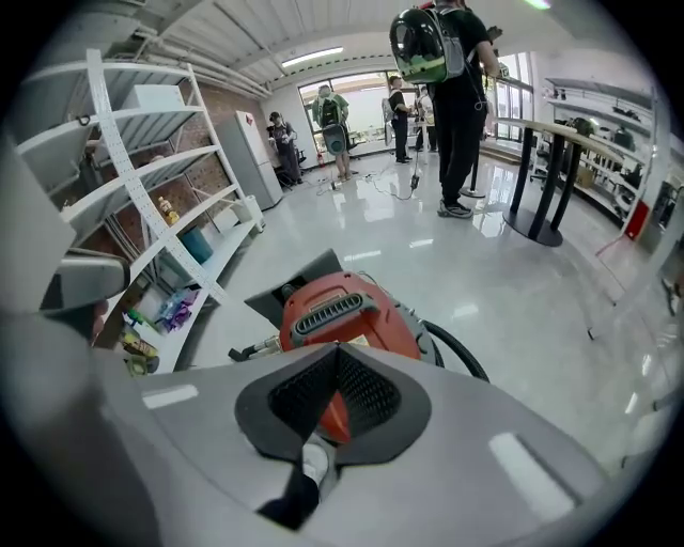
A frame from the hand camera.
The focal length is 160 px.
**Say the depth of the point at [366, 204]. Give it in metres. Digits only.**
1.57

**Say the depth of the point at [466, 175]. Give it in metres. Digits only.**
0.85

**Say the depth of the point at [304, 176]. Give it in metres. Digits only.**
3.71

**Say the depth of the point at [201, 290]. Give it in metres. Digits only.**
0.87

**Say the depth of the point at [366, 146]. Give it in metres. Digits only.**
4.04

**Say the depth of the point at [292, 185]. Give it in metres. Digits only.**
3.26

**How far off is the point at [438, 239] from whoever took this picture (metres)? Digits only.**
0.94

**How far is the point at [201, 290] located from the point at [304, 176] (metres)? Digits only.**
3.82

